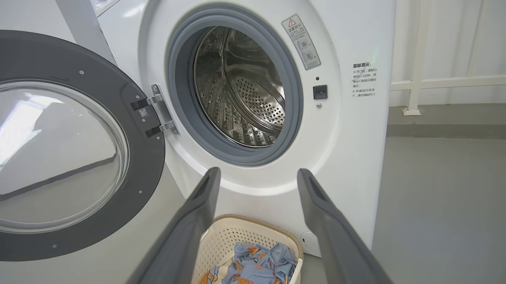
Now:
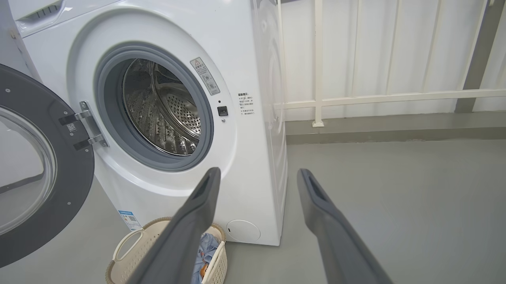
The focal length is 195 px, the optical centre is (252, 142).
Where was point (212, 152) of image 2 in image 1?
[297, 145]
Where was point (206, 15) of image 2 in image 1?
out of view
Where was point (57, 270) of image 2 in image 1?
[131, 250]
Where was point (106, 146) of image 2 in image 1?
[176, 133]
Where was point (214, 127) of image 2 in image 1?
[303, 113]
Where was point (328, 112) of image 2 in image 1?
[425, 97]
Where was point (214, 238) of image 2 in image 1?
[287, 249]
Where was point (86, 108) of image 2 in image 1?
[157, 92]
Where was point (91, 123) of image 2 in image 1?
[163, 108]
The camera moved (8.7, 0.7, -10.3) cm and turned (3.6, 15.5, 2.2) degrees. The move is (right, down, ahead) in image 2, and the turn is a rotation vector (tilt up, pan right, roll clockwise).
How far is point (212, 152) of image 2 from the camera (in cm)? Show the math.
Same point in image 1: (297, 145)
Lens distortion: small
With the camera's turn undone = (297, 145) rotated by (-3.6, -15.5, -2.2) degrees = (244, 156)
Parallax in x = 244 − 212 = 32 px
Pixels from centre = 244 − 252 = -8 px
Depth = (focal length × move right − pixels from centre × move ahead) / parallax = (195 × 8.7 − (-8) × (-10.3)) / 32 = (1696.5 − 82.4) / 32 = 1614.1 / 32 = 50.4 cm
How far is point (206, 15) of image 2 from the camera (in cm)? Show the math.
Same point in image 1: out of view, so can't triangulate
Depth ≈ 34.4 cm
